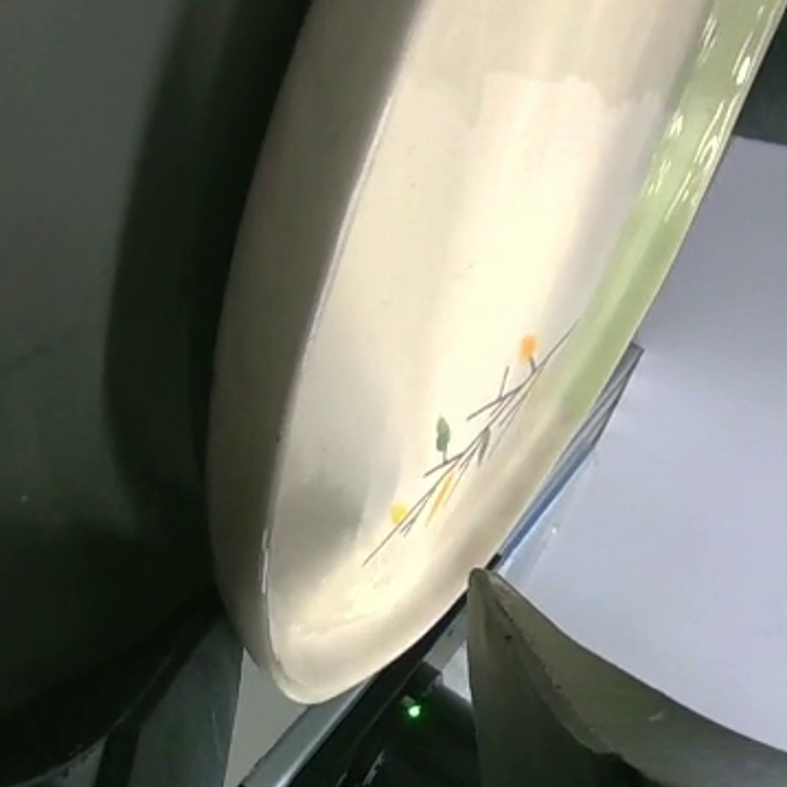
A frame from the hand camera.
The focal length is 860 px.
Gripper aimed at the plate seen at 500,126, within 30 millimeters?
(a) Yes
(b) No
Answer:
(b)
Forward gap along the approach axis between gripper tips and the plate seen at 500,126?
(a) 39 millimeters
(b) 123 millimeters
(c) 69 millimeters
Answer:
(a)
